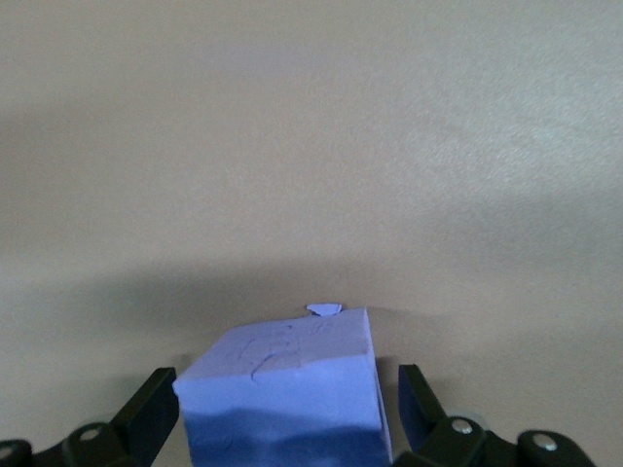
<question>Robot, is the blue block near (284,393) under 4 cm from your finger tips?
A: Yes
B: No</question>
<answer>B: No</answer>
